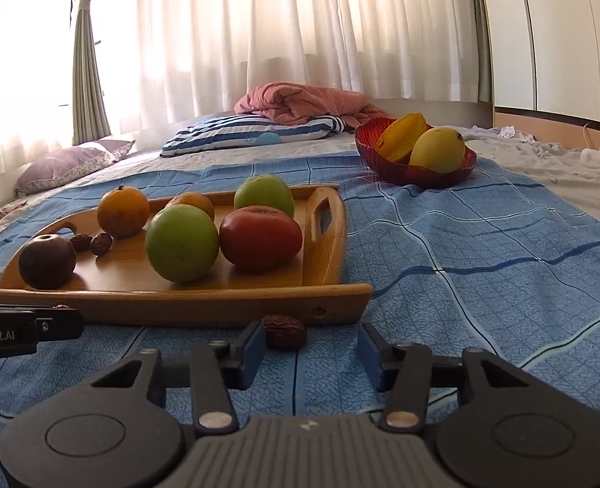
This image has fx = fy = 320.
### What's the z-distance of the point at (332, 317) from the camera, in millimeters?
The point at (332, 317) sits about 184 mm away.

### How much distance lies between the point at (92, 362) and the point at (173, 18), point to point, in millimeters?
1851 mm

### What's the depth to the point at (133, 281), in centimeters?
24.6 cm from the camera.

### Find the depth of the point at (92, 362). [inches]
It's roughly 6.3 in from the lens.

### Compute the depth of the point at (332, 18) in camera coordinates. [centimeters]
About 136.7 cm.

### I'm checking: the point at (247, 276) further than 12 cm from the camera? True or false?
true

